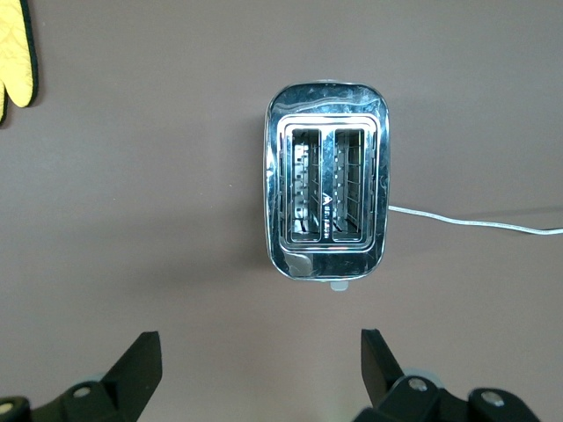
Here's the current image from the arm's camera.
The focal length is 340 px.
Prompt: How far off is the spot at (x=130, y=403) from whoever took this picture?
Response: About 4.9 inches from the camera.

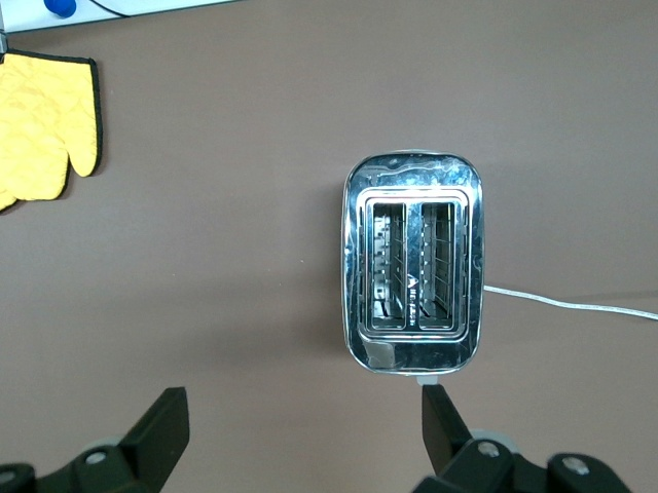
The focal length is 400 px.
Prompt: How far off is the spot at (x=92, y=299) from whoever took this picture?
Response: About 25.5 inches from the camera.

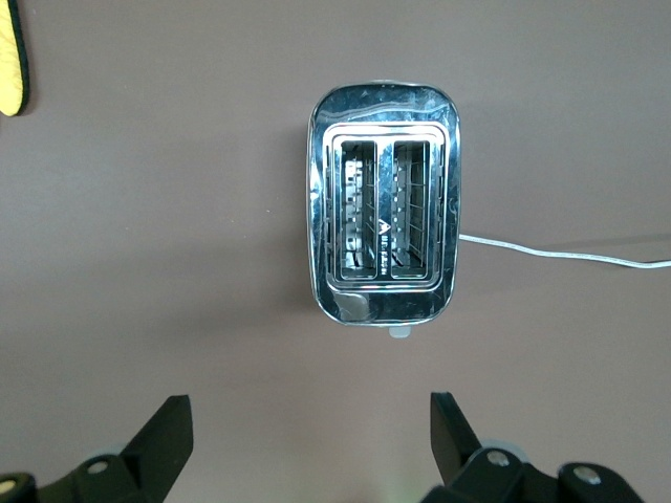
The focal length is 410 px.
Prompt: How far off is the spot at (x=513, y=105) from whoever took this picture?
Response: About 22.1 inches from the camera.

